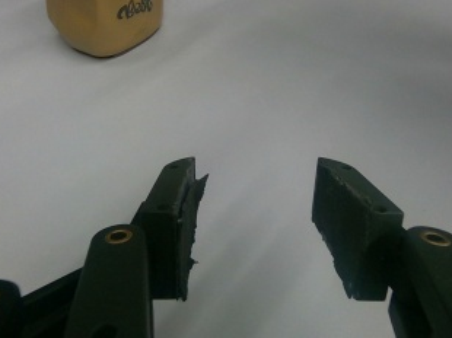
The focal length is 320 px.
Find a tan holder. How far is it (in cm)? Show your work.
Position in the image: (105, 19)
Edge pixels: (53, 22), (159, 22)
Size in pixels = 159 - 53 = 106 px
Physical size ≈ 7.5 cm
Distance from the camera = focal length · physical size / size in pixels = 320 · 7.5 / 106 = 22.6 cm
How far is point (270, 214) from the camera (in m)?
0.181
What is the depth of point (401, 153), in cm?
21.8
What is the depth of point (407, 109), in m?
0.244
